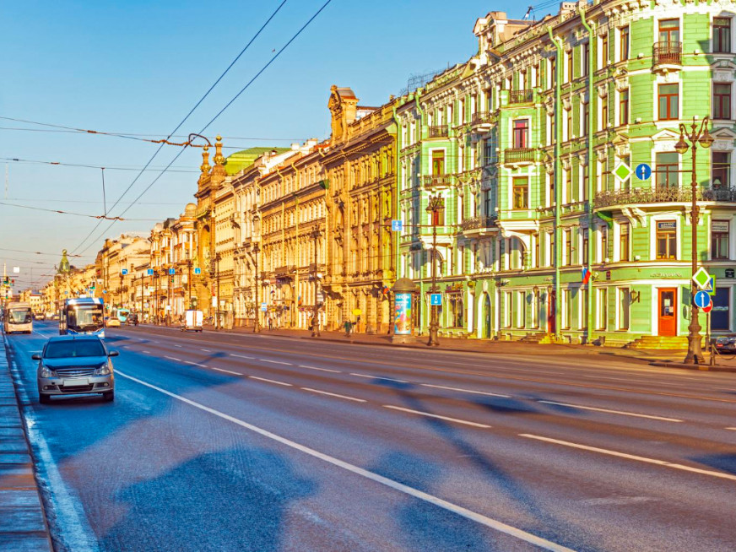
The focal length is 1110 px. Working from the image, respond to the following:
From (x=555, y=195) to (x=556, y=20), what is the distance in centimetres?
934

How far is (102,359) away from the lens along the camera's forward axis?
928 inches

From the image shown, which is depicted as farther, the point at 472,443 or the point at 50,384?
the point at 50,384

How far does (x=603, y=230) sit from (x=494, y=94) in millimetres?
15091

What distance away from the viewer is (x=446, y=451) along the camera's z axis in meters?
13.9

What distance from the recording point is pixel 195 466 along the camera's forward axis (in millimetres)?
13012

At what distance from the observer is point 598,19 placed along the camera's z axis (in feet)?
183

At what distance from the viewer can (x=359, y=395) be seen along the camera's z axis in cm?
2353

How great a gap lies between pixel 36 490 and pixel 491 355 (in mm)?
39081

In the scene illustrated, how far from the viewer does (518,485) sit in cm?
1104

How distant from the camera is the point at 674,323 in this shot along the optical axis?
51.9 meters

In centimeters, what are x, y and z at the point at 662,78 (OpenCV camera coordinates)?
(1409, -944, 5267)

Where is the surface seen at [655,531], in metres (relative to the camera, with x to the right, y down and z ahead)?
(2.26, 2.01, 8.67)

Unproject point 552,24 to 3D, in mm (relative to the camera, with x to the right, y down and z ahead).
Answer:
(9854, -13413, 58914)

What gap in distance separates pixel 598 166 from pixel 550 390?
109 ft

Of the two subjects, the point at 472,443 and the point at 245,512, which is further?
the point at 472,443

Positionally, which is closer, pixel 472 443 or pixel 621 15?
pixel 472 443

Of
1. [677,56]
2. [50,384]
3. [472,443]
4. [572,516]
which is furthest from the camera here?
[677,56]

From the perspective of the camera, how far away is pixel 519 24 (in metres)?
69.0

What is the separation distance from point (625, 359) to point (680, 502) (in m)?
35.6

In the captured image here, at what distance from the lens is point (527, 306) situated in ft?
206

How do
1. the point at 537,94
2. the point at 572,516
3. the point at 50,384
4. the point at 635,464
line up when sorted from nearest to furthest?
the point at 572,516 < the point at 635,464 < the point at 50,384 < the point at 537,94

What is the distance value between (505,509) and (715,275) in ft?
151
